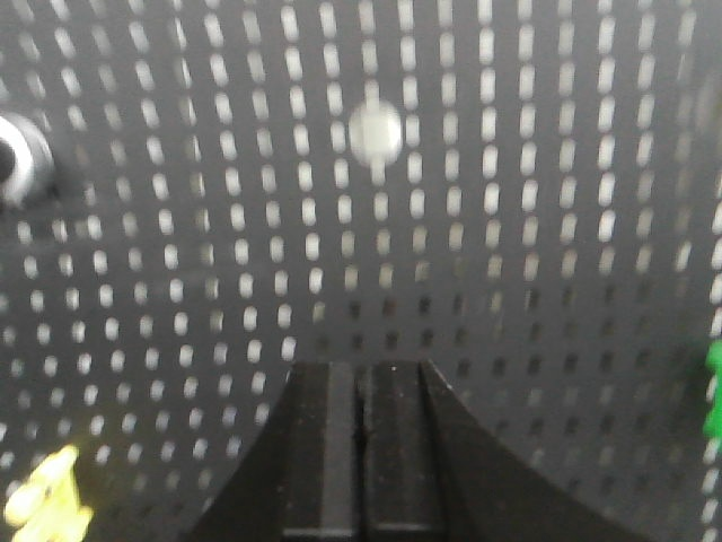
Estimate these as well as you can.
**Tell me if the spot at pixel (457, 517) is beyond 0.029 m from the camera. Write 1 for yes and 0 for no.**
1

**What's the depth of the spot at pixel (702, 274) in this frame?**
about 0.249 m

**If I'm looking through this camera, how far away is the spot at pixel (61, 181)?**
about 0.249 m

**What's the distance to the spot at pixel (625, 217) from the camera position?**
about 0.246 m

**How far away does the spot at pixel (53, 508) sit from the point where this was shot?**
about 0.258 m

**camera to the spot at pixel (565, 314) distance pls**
about 0.253 m

